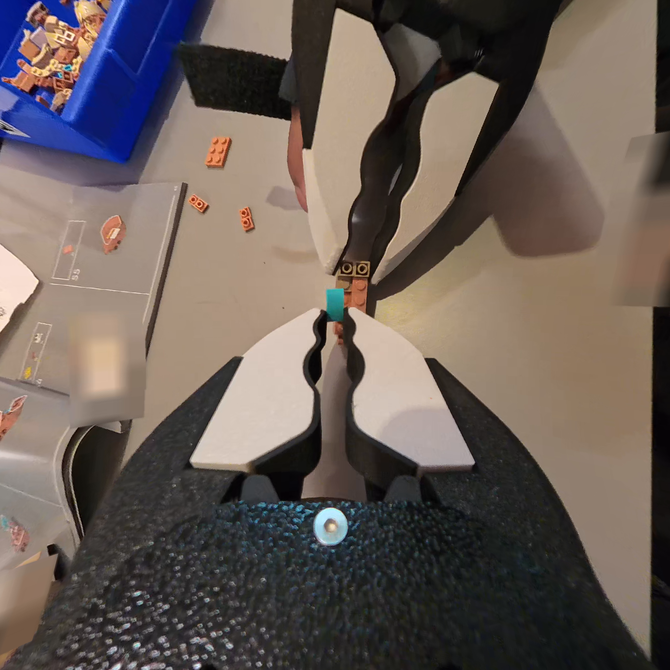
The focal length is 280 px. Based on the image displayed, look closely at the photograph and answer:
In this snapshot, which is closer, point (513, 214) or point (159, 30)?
point (513, 214)

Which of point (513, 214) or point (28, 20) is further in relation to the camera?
point (28, 20)

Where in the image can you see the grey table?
(471, 363)

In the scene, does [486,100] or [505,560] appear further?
[486,100]

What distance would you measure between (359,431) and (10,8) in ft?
1.980

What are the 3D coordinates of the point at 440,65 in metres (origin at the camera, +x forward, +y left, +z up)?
(0.123, -0.046, 0.118)

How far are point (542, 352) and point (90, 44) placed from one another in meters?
0.467

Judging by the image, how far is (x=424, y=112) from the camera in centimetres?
11.1

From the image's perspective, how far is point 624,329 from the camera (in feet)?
0.443

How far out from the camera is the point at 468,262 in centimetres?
16.0

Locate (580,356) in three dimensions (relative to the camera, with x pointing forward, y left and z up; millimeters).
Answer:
(138, -121, -11)

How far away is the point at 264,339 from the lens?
0.103 m

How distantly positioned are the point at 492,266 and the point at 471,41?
0.095m

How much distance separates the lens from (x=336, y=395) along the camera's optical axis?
16.8 cm

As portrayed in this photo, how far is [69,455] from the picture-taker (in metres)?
0.171

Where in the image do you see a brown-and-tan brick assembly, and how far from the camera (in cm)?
[357, 290], 15.1 cm

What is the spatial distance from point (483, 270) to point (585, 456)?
0.102 metres

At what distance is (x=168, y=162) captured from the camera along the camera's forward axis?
237mm

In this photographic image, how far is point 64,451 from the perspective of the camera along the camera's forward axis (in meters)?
0.169
